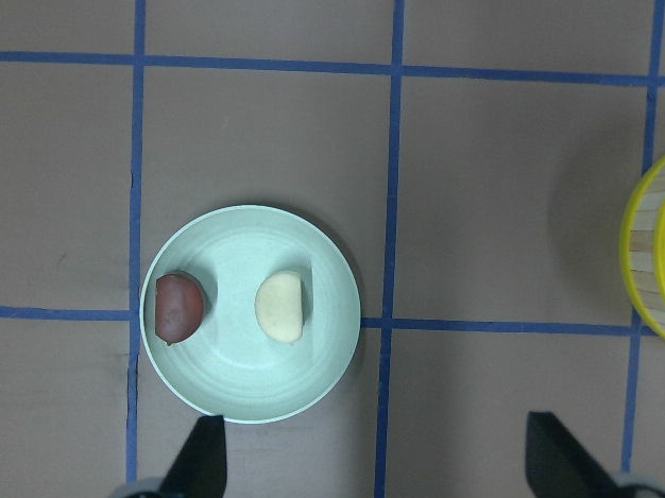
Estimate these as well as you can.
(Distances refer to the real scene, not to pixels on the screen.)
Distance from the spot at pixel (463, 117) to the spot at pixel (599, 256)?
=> 18.9cm
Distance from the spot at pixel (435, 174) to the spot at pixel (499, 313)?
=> 14.9cm
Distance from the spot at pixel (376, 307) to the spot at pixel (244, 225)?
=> 14.9cm
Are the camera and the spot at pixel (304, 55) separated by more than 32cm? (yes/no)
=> Yes
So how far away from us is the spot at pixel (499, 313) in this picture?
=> 47.7cm
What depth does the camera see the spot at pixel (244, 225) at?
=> 46.4cm
